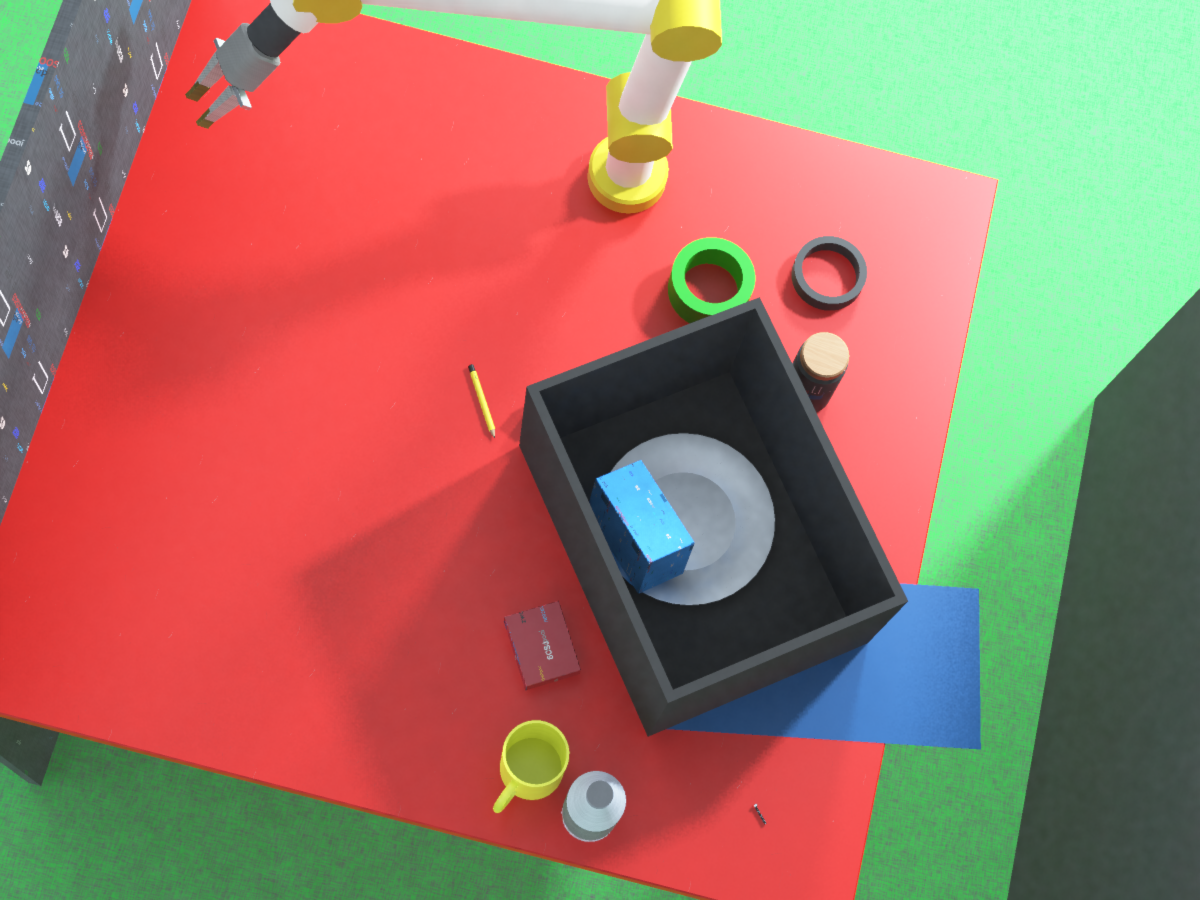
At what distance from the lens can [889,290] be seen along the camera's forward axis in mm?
2566

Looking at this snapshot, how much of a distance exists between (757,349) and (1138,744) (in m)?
0.738

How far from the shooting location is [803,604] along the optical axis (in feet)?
7.940

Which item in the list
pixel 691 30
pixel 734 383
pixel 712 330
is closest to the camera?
pixel 691 30

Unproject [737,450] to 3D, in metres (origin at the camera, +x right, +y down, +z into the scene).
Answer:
(0.175, 0.001, 2.476)

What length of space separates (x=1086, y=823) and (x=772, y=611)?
60.7 centimetres

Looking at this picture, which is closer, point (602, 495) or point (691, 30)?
point (691, 30)

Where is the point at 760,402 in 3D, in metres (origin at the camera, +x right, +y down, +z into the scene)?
(0.200, -0.059, 2.427)

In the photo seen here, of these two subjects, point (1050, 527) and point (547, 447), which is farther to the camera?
point (1050, 527)

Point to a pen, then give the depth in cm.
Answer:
[482, 399], 246.6 cm

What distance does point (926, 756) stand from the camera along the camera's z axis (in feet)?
9.963

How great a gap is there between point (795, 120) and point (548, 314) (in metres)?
1.018

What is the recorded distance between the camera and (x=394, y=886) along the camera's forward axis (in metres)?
2.912

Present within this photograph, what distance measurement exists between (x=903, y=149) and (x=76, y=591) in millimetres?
1680

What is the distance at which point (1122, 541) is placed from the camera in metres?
2.856

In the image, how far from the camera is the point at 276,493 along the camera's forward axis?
2415 mm

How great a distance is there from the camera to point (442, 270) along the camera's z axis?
8.283 feet

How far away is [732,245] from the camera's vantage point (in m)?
2.515

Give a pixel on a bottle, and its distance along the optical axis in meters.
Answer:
(593, 806), 2.168 meters
